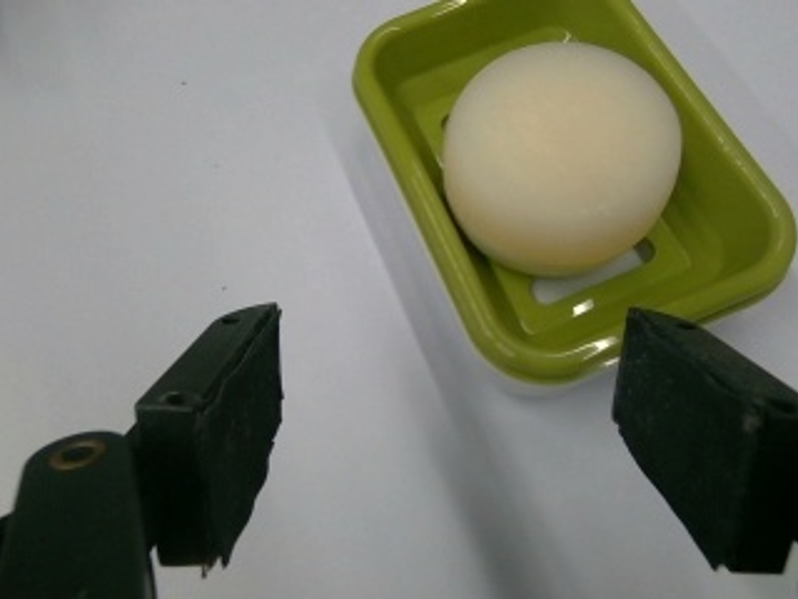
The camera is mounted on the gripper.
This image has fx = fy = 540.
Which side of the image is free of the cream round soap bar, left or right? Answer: left
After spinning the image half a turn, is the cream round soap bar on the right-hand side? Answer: no
